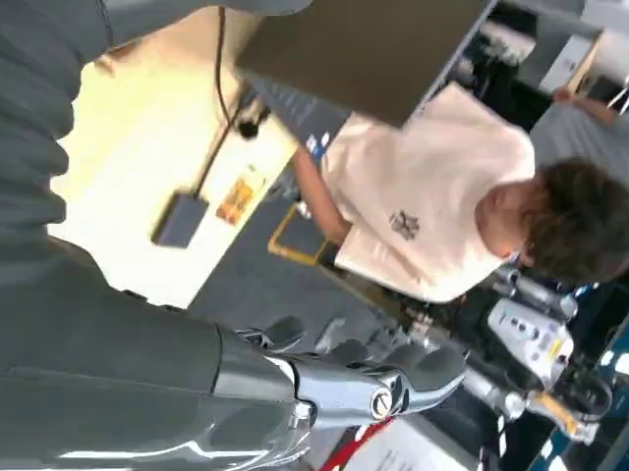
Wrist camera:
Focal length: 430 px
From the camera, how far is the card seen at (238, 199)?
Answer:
63 cm
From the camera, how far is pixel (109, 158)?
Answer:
47 cm
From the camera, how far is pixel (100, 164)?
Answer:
46 cm
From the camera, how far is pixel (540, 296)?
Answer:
196 cm
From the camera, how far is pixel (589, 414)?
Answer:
173 cm
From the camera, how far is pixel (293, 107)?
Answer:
56 cm
